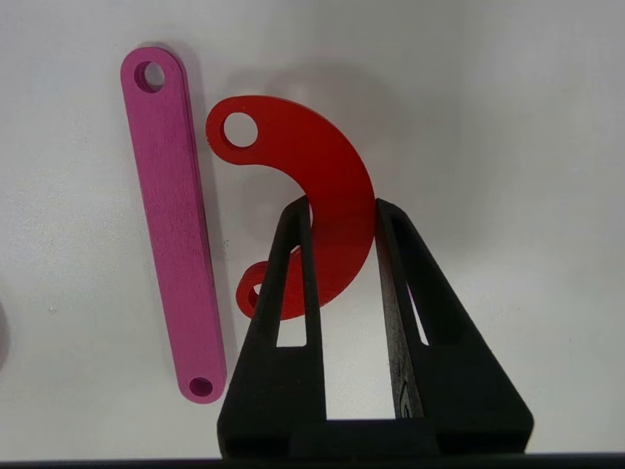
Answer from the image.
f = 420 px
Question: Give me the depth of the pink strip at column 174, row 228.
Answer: 14.3 cm

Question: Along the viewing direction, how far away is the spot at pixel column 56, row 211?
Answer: 14.7 cm

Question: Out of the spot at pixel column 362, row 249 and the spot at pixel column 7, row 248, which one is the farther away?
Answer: the spot at pixel column 7, row 248

